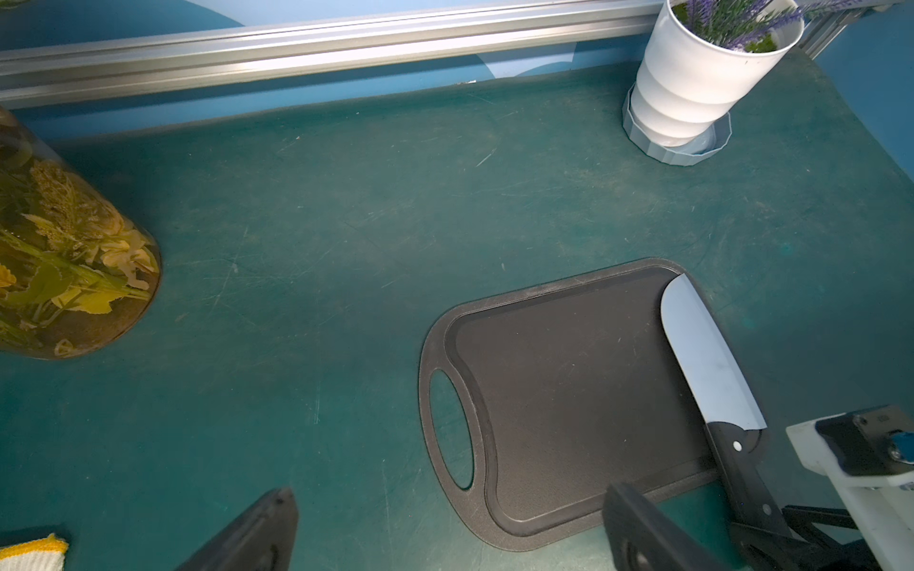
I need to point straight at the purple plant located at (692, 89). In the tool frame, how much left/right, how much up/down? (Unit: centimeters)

Right 24 centimeters and up 12 centimeters.

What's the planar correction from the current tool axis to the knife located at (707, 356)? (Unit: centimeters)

Right 25 centimeters and down 9 centimeters.

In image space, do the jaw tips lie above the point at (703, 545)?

Yes.

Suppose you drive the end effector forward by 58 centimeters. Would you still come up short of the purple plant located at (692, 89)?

No.

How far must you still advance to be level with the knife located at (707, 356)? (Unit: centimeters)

Roughly 19 centimeters.

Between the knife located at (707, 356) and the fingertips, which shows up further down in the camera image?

The fingertips.

